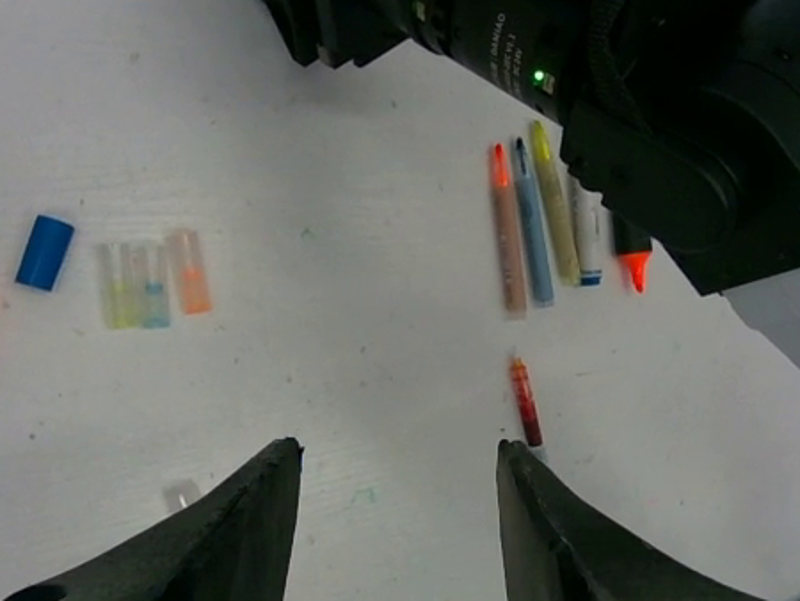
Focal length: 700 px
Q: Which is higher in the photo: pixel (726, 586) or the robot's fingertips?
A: The robot's fingertips.
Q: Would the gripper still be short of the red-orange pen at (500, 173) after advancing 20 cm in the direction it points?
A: Yes.
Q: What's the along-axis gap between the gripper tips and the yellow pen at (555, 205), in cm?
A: 27.2 cm.
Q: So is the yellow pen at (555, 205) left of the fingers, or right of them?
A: Right.
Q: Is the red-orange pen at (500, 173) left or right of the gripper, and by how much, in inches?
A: 1.7 in to the right.
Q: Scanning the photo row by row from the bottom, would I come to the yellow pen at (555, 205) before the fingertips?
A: No.
